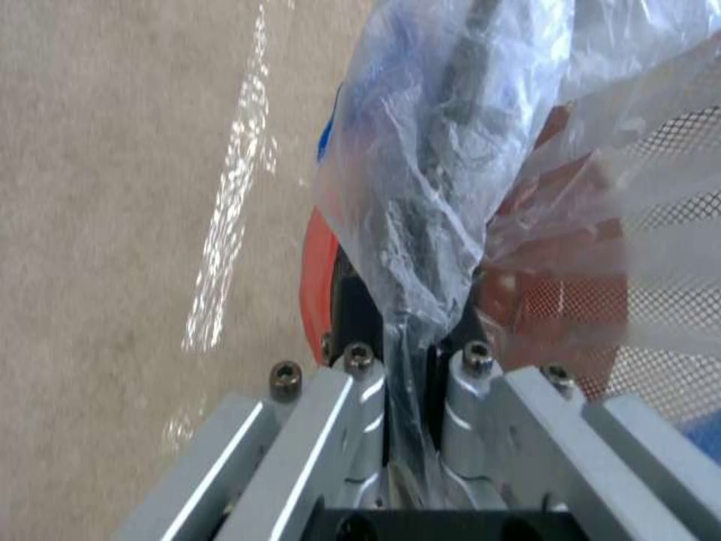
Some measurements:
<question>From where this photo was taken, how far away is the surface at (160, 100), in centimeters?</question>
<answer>About 44.0cm</answer>
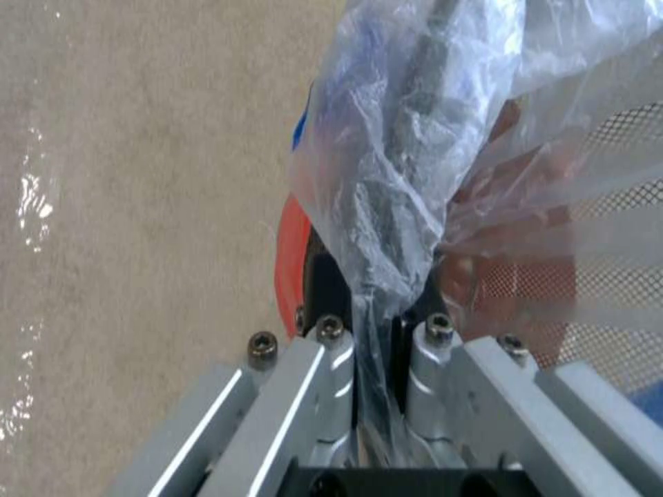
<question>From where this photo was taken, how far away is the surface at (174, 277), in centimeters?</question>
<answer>About 45.4cm</answer>
